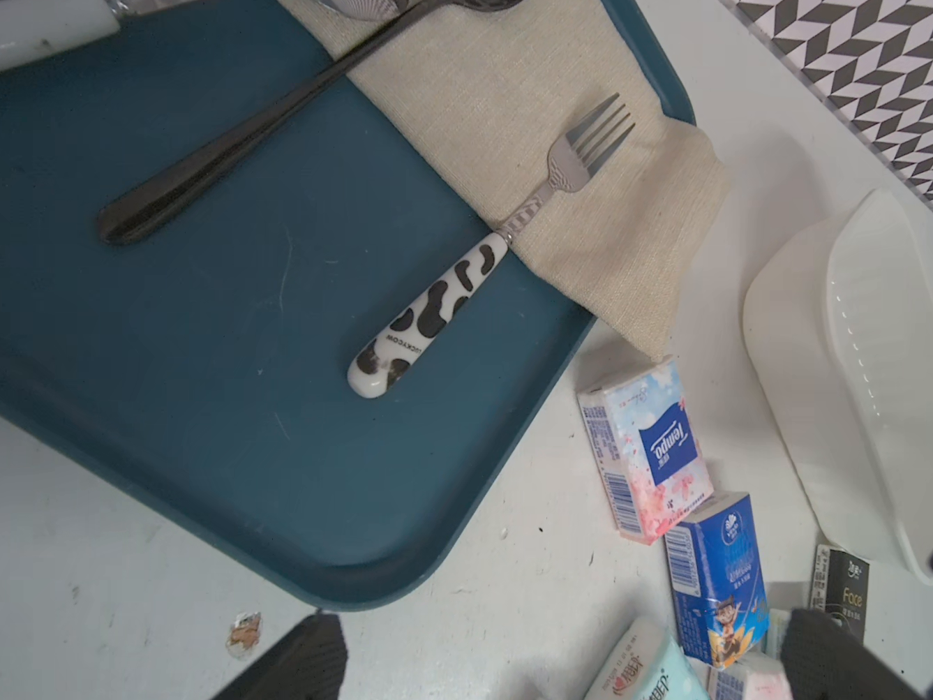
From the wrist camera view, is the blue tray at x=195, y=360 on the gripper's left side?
yes

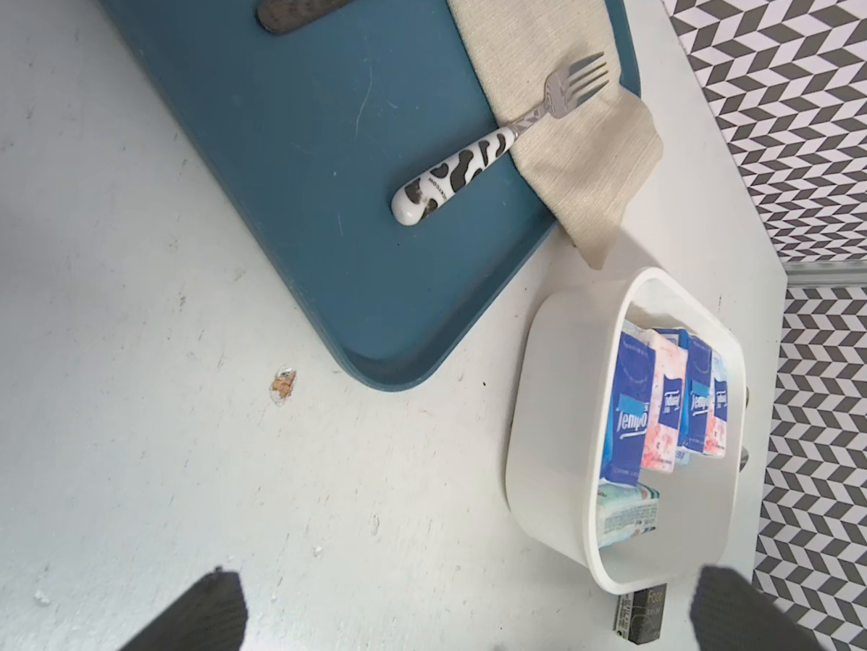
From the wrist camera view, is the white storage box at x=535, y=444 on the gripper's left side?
no

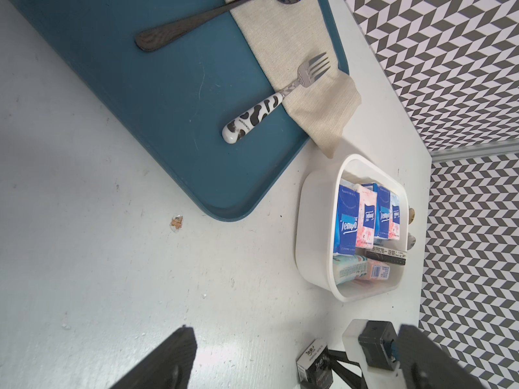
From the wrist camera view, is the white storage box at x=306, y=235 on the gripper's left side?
no

